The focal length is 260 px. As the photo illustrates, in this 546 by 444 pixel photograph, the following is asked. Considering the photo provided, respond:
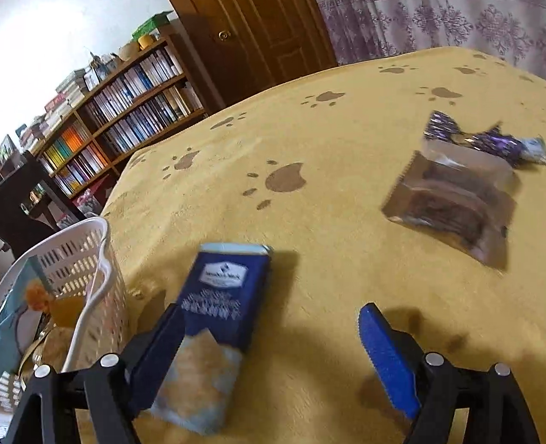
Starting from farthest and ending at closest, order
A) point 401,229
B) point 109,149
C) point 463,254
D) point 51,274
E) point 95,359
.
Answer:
point 109,149
point 51,274
point 401,229
point 463,254
point 95,359

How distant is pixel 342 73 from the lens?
0.40 meters

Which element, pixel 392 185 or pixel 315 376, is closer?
pixel 315 376

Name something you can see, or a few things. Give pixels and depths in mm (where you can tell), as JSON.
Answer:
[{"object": "yellow table", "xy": [357, 283], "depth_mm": 136}, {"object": "white basket", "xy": [90, 266], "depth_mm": 183}, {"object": "blue cracker pack", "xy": [215, 334], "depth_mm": 126}, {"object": "teal snack bag", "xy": [8, 321]}]

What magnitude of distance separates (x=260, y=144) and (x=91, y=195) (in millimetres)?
1622

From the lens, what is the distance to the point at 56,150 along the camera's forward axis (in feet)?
4.91

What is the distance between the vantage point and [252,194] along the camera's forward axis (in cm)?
23.0

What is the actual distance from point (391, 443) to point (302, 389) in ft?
0.17

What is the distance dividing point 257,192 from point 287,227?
0.06 metres

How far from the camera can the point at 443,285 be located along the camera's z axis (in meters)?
0.11

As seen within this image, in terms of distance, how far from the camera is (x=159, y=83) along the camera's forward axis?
132.2 centimetres

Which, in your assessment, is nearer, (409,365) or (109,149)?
(409,365)

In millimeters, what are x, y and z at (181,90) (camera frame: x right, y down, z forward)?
(-543, -796, 1356)

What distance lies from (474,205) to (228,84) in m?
1.73

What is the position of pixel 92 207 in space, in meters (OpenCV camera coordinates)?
(-1.194, -0.113, 1.434)

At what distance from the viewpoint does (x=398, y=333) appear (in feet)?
0.27

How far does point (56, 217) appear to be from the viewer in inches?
67.73

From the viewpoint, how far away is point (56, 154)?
1.51m
